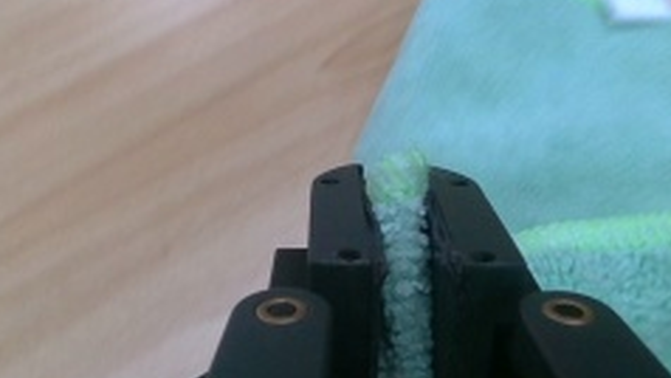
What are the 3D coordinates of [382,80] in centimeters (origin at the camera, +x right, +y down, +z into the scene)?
(1.6, -3.8, 21.8)

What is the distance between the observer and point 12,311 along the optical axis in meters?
0.182

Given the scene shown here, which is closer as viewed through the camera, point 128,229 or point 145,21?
point 128,229

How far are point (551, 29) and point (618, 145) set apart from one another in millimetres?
50

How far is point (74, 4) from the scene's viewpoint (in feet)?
0.766

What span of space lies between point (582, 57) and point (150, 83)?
153mm

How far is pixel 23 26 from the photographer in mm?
229

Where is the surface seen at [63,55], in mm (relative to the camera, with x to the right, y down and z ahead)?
(-97, -47, 223)

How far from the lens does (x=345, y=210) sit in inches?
4.13

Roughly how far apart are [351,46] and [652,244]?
121 mm

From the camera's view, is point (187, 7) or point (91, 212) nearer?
point (91, 212)

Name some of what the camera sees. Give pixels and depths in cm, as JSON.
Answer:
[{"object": "green microfibre cloth", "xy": [613, 159], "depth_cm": 20.1}]

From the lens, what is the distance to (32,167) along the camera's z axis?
0.203 meters

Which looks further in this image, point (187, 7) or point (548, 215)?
point (187, 7)

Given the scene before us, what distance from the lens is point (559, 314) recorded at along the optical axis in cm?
7.8

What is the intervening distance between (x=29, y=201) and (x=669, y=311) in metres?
0.198

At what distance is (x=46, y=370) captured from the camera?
17.4 centimetres

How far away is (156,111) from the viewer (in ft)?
0.697
